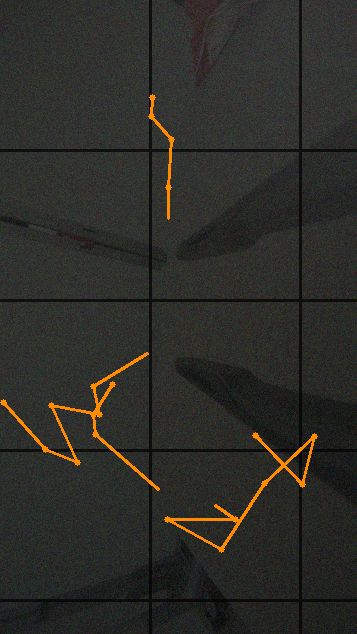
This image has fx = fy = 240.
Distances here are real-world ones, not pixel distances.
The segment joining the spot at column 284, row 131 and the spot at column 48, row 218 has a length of 23.9 inches.
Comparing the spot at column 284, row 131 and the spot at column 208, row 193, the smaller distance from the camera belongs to the spot at column 284, row 131.
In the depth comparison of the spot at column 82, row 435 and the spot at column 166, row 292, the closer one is the spot at column 166, row 292.
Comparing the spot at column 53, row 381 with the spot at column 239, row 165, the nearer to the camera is the spot at column 239, row 165.
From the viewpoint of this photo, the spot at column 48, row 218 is 25.6 inches away.
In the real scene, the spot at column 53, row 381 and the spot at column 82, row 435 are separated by 7.0 inches, point to point.
